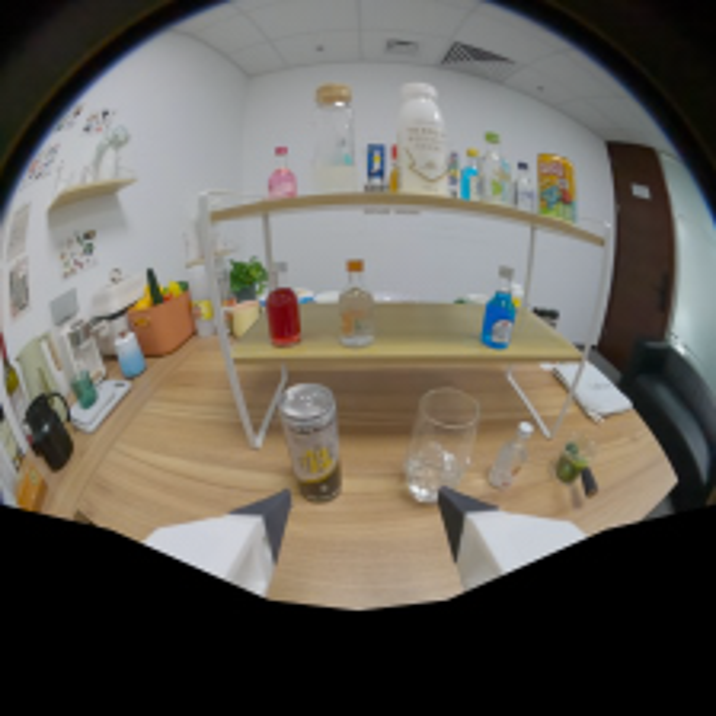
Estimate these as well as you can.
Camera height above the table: 30 centimetres
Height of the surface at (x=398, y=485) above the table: 0 centimetres
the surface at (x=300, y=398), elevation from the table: 15 centimetres
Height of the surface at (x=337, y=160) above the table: 36 centimetres
